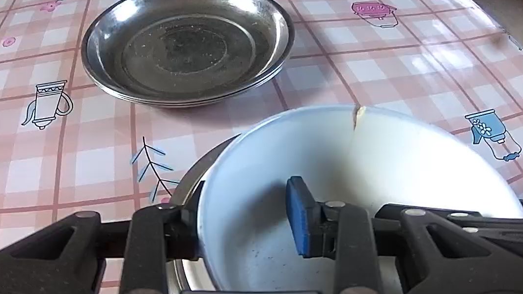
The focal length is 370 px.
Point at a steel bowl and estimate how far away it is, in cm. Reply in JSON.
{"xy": [193, 43], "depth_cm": 37.5}
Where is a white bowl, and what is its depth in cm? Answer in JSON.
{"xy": [390, 156], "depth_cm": 16.2}
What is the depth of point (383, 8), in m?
0.462
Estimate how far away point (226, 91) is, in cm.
28.7
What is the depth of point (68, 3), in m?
0.445
